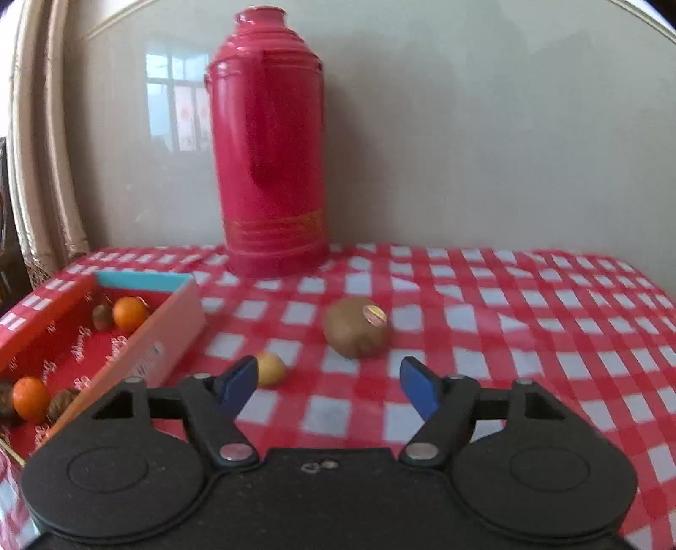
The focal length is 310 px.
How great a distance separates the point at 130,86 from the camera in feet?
1.412

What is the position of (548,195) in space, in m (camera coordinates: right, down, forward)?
(0.352, -0.151, 0.409)

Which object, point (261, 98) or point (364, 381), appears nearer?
point (364, 381)

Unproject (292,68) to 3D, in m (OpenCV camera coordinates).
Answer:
(-0.045, -0.242, 0.284)

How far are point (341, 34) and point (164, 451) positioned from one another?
51.6cm

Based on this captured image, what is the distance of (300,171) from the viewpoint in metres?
0.351

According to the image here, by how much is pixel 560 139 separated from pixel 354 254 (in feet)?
1.286

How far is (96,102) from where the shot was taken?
0.449 m

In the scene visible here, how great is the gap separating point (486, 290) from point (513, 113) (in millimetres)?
284

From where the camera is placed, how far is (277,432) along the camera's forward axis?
194 millimetres

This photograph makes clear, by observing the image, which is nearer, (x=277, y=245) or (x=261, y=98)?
(x=261, y=98)

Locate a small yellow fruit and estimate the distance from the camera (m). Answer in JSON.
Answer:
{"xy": [271, 369], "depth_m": 0.224}

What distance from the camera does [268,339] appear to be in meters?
0.286

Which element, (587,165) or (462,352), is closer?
(462,352)

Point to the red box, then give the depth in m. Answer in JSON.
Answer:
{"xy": [76, 351], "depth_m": 0.254}

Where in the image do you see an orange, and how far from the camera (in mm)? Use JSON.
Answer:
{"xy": [130, 313], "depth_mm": 276}

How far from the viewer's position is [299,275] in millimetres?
397

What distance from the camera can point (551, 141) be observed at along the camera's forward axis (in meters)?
0.369

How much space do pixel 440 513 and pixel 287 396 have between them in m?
0.196

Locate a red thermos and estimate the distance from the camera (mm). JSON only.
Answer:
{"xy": [268, 139], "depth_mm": 303}

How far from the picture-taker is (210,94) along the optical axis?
31.4 centimetres

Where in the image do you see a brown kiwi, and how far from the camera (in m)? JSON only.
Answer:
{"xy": [356, 327], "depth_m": 0.242}

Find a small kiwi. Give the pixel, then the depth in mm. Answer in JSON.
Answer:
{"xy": [102, 316], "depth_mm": 285}
